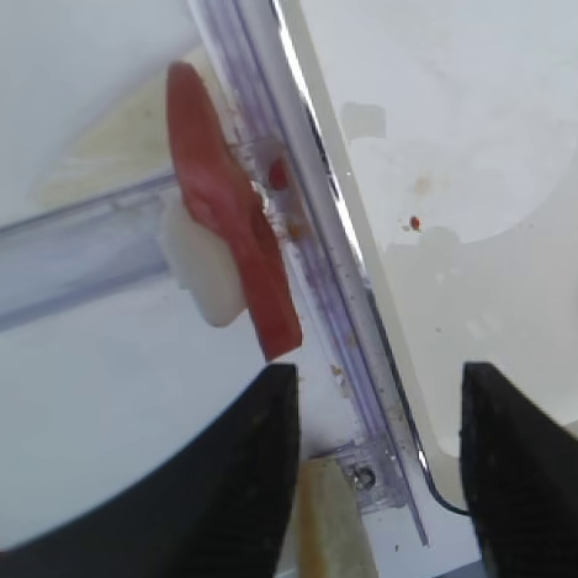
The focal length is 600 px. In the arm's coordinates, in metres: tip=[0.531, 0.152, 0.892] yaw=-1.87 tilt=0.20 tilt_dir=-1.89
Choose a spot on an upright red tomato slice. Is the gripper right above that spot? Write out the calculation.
Upright red tomato slice: at (264, 274)
Spot straight below the gripper: (317, 231)
Error right in the image ≈ -0.021 m
Error up in the image ≈ 0.008 m (measured parallel to the ground, though from here the point appears below the landing spot)
Image right, in the arm's axes = (cos(yaw), sin(yaw)) = (cos(-1.87), sin(-1.87)) = (-0.295, -0.956)
Image up, in the arm's axes = (-sin(yaw), cos(yaw)) = (0.956, -0.295)
Move = error right × image right + error up × image up = -0.021 × (-0.295, -0.956) + 0.008 × (0.956, -0.295) = (0.014, 0.018) m
Target = tip + move = (0.531, 0.152) + (0.014, 0.018) = (0.545, 0.170) m
Distance to move = √(0.014² + 0.018²) = 0.023 m
Lined up (within 0.02 m)? 0.023 ≥ 0.02, so no
